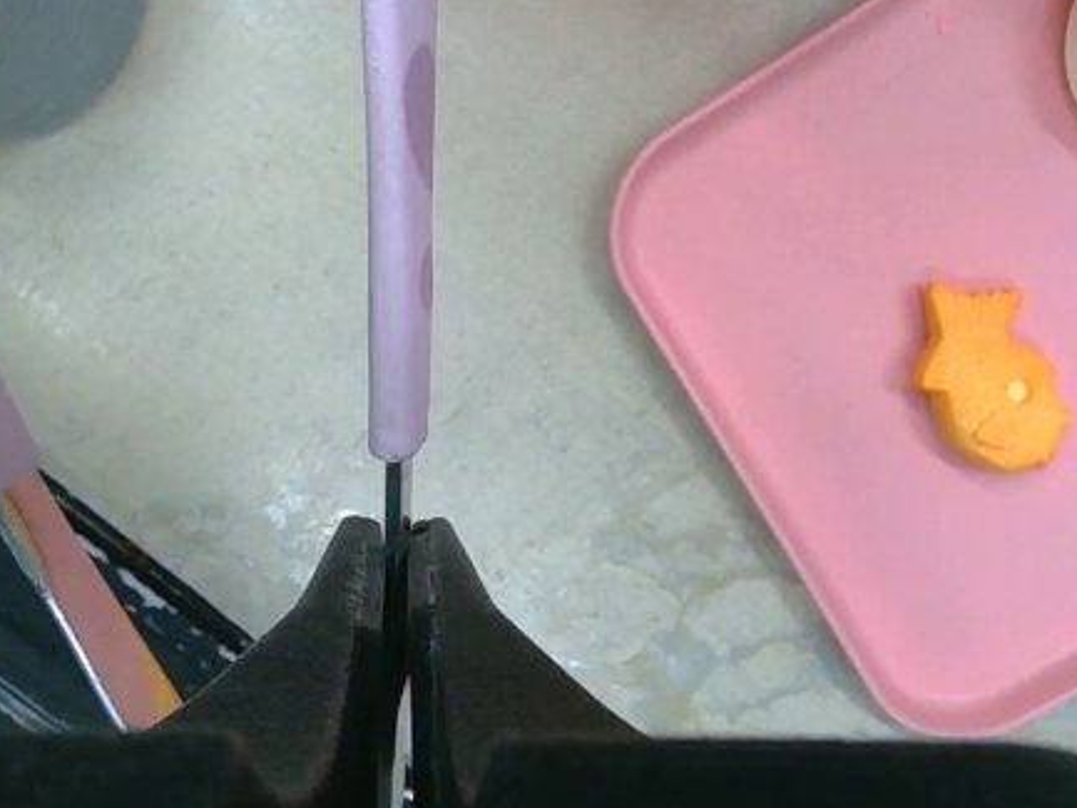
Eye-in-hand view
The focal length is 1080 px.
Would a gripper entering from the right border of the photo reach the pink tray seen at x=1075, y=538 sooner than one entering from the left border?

yes

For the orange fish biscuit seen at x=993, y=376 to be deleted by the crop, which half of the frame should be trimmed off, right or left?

right

